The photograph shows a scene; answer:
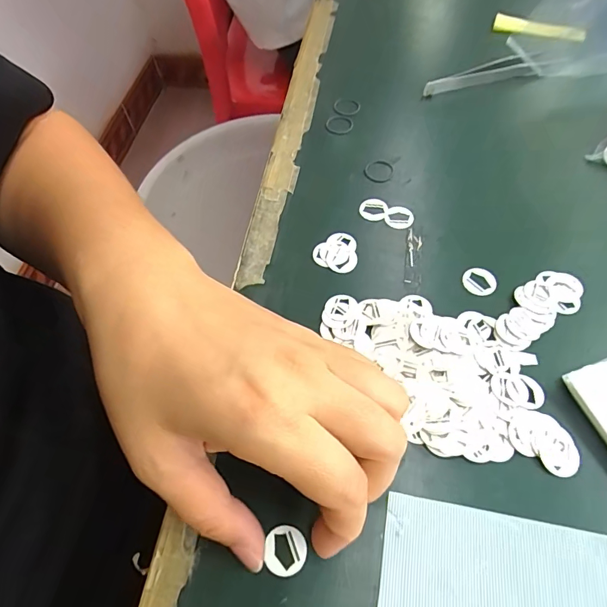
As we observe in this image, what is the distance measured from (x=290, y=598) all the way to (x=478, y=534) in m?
0.083

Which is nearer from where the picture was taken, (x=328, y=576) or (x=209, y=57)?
(x=328, y=576)

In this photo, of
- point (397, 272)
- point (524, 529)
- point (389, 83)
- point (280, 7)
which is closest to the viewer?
point (524, 529)

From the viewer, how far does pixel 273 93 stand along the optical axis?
0.934 metres

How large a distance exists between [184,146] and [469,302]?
2.216ft

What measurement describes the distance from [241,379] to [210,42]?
0.813m

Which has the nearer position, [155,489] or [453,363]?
[155,489]

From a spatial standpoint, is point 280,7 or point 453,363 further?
point 280,7

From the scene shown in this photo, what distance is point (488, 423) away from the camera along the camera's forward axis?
0.650ft

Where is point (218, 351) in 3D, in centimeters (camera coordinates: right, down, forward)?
(-3.0, 1.7, 14.9)

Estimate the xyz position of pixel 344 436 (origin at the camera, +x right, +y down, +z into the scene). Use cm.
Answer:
(1.5, 4.8, 15.3)

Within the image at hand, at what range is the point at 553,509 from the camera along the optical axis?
0.601 ft

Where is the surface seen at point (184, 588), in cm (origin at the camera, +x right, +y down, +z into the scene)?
(-4.9, 11.7, 17.4)

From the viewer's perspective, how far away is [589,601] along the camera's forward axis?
167 millimetres

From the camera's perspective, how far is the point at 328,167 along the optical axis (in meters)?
0.302

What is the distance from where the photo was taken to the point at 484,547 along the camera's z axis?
177 millimetres

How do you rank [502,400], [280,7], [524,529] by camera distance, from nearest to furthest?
[524,529]
[502,400]
[280,7]

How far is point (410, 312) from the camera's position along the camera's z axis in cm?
23.2

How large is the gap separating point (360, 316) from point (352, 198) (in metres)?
0.091

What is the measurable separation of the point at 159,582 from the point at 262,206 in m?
0.211

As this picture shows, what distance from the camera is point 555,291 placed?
0.780 feet

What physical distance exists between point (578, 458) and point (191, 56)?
1710mm

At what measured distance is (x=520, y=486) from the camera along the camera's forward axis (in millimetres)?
189
